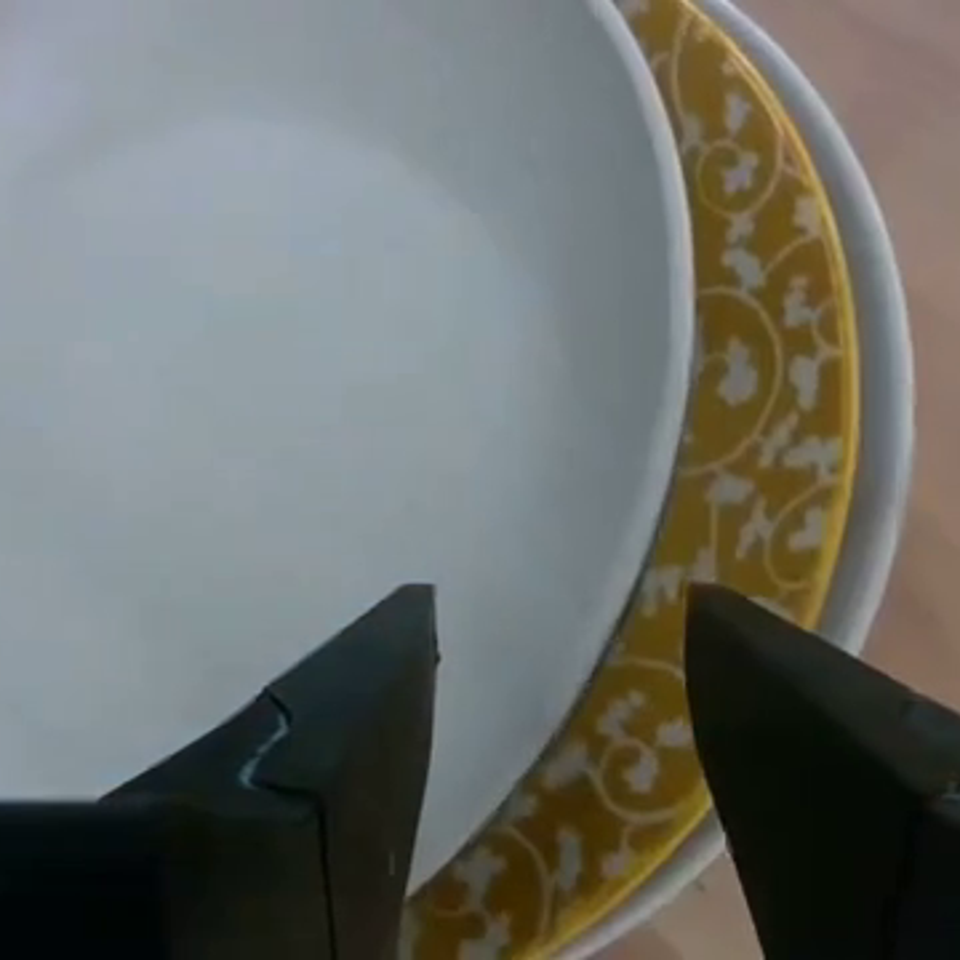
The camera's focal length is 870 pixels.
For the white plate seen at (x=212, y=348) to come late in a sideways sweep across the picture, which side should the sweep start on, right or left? right
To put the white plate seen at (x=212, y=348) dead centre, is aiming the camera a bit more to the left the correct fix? yes
